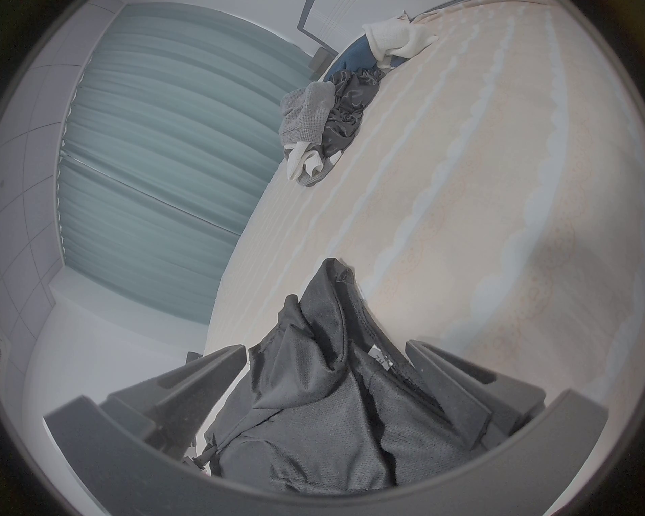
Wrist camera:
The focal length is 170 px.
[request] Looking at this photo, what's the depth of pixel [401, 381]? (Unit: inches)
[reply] It's roughly 3.2 in from the lens.
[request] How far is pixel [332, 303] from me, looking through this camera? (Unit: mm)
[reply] Its depth is about 134 mm.
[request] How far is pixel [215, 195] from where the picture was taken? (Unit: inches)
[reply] Its depth is about 54.0 in.
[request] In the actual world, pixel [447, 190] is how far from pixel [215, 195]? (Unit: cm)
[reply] Just about 171.5 cm.
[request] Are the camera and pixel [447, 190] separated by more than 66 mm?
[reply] yes
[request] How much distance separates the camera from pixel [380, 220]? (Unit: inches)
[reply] Estimated at 6.1 in.
